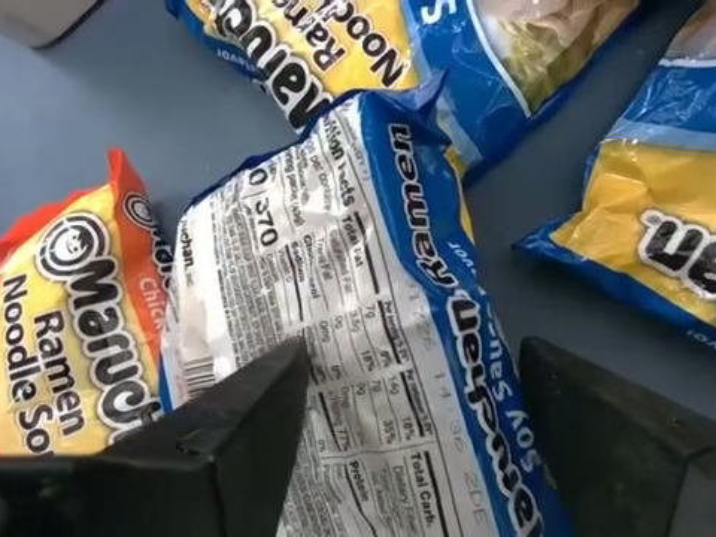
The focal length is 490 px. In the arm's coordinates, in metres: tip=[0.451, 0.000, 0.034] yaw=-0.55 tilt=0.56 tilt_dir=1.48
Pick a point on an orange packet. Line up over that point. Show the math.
Orange packet: at (24, 343)
Spot straight below the gripper: (415, 357)
Gap right in the image ≈ -0.117 m
Gap up in the image ≈ 0.003 m
Image right, in the arm's axes = (cos(yaw), sin(yaw)) = (cos(-0.55), sin(-0.55)) = (0.853, -0.523)
Image up, in the arm's axes = (-sin(yaw), cos(yaw)) = (0.523, 0.853)
Move = gap right × image right + gap up × image up = -0.117 × (0.853, -0.523) + 0.003 × (0.523, 0.853) = (-0.098, 0.064) m
Target = tip + move = (0.451, 0.000) + (-0.098, 0.064) = (0.353, 0.064) m
Length of the move = √((-0.098)² + 0.064²) = 0.117 m
Already lined up (within 0.02 m)? 0.117 ≥ 0.02, so no
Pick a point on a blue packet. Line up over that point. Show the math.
Blue packet: at (354, 284)
Spot straight below the gripper: (415, 357)
Gap right in the image ≈ -0.011 m
Gap up in the image ≈ 0.017 m
Image right, in the arm's axes = (cos(yaw), sin(yaw)) = (cos(-0.55), sin(-0.55)) = (0.853, -0.523)
Image up, in the arm's axes = (-sin(yaw), cos(yaw)) = (0.523, 0.853)
Move = gap right × image right + gap up × image up = -0.011 × (0.853, -0.523) + 0.017 × (0.523, 0.853) = (0.000, 0.020) m
Target = tip + move = (0.451, 0.000) + (0.000, 0.020) = (0.451, 0.020) m
Length of the move = √(0.000² + 0.020²) = 0.02000 m
Already lined up (within 0.02 m)? 0.02000 ≥ 0.02, so no
